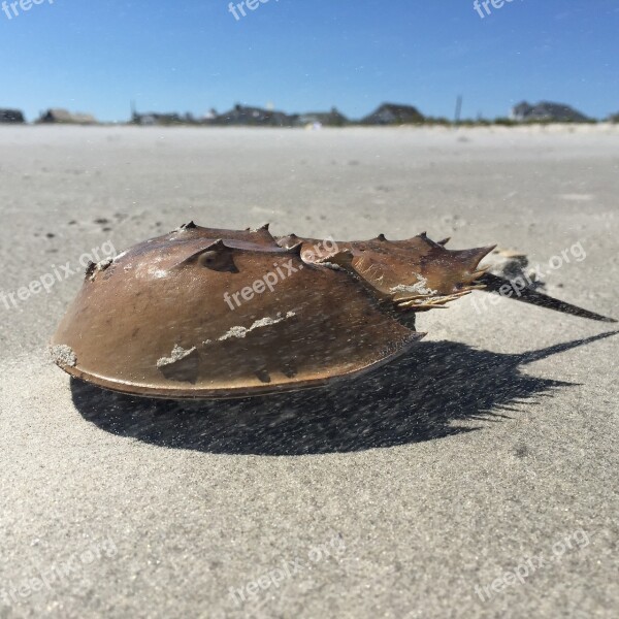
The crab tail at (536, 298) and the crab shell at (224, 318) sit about 202 mm from each other.
